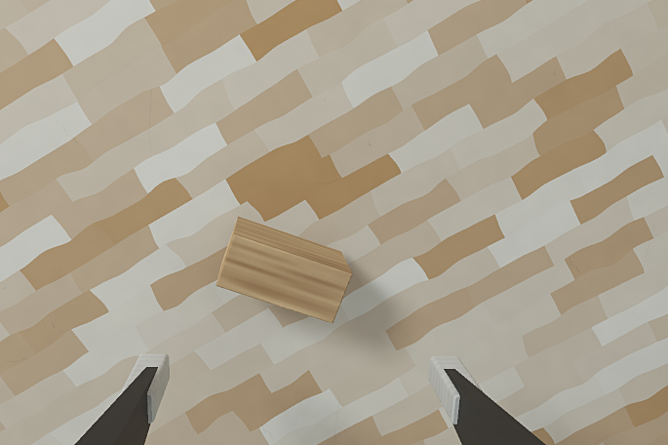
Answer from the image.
Please find the distance between the block at column 285, row 270 and the gripper's fingertips. In inches, please. Reply in plain English.
Distance from the fingertips to the block at column 285, row 270: 1.4 inches.

Would you say the end effector should go up or down, in its camera view, to point directly at the spot at column 216, row 57? Reply in plain English.
In the camera picture, the vertical way to aim at the spot at column 216, row 57 is up.

The spot at column 521, row 261 — how much sideways and how much up or down to line up? In inches, please. Reply in plain English.
Lining the jaws up with the spot at column 521, row 261 requires a translation of 3.8 inches to the right and 0.7 inches up.

how much do we shift the wrist sideways to center the fingers on the spot at column 216, row 57
In inches, please. Reply in plain English.
The left-right offset of the spot at column 216, row 57 with respect to the end effector is 1.2 inches to the left.

